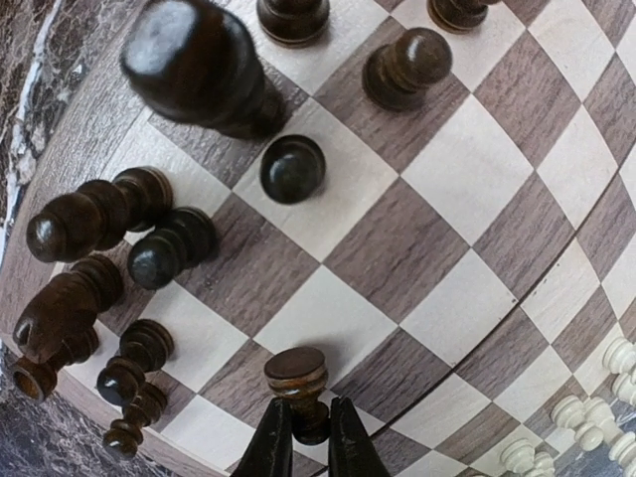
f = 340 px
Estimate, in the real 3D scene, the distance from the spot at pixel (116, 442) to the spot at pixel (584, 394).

Approx. 7.5 inches.

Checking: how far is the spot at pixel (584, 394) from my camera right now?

Approx. 4.4 inches.

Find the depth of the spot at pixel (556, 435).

Approx. 4.7 inches.

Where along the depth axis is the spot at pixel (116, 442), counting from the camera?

Approx. 3.0 inches.

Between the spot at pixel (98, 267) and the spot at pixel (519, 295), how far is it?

Approx. 5.0 inches.

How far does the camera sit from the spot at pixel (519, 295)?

Approx. 3.7 inches.

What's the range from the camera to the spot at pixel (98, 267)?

Approx. 3.3 inches.

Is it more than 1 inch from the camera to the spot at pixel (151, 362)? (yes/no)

Yes.

